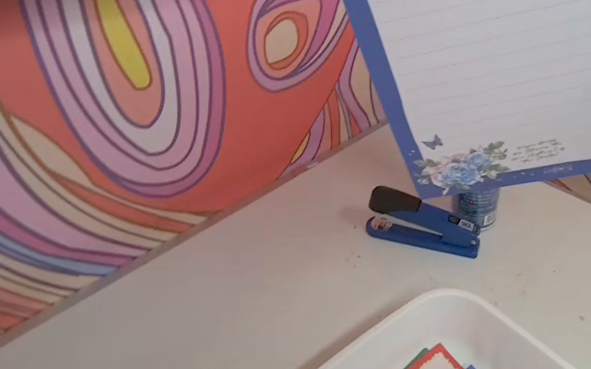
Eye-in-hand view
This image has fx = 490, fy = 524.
Prompt: I want to know how far the blue stapler @ (422,227) is from the camera. In cm, please. No need to be exact. Leave out the unit.
Response: 61

Prompt: I want to know how far the surface at (333,271) is from the camera. In cm, please. No need to be exact. Leave out the unit.
Response: 62

Prompt: I want to know how far the surface at (508,354) is from the camera. In cm, please. No need to be exact. Leave out the unit.
Response: 44

